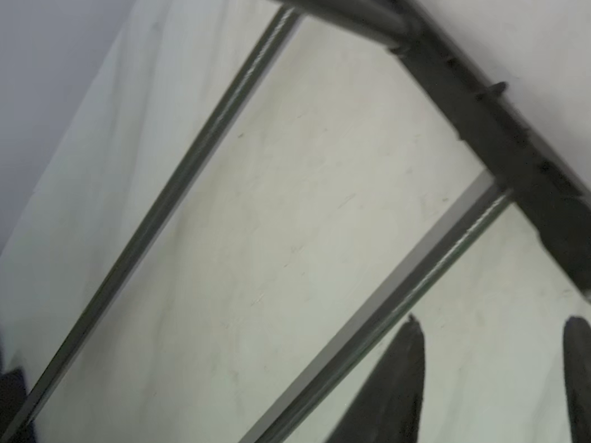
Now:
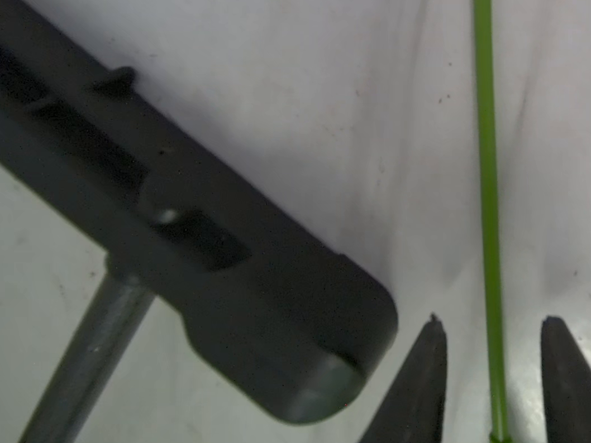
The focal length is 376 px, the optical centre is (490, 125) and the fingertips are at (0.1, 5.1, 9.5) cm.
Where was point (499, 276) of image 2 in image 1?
out of view
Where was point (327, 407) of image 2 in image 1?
out of view
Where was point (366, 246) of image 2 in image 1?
out of view
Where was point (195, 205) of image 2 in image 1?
[548, 159]
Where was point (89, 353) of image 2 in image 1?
[464, 231]
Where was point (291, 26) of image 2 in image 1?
out of view
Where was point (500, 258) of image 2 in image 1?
out of view
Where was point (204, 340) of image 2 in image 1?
[549, 235]
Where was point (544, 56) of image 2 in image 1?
out of view
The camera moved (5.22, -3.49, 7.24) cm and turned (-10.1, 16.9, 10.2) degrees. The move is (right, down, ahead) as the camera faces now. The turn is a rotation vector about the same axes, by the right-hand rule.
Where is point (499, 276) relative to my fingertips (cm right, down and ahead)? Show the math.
In image 1: out of view, so can't triangulate
Depth by eye ≈ 10.7 cm
Right of the camera ≈ 0.3 cm
Down from the camera ≈ 4.0 cm
Offset = (right, down, depth) - fingertips = (0.3, 4.0, 10.7) - (0.1, 5.1, 9.5) = (0.2, -1.1, 1.2) cm
Between the fingers? no
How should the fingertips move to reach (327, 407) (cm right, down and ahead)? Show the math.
In image 1: out of view, so can't triangulate
Depth by eye ≈ 9.3 cm
Right of the camera ≈ -4.1 cm
Down from the camera ≈ 6.5 cm
Offset = (right, down, depth) - fingertips = (-4.1, 6.5, 9.3) - (0.1, 5.1, 9.5) = (-4.2, 1.4, -0.2) cm
Between the fingers? maybe
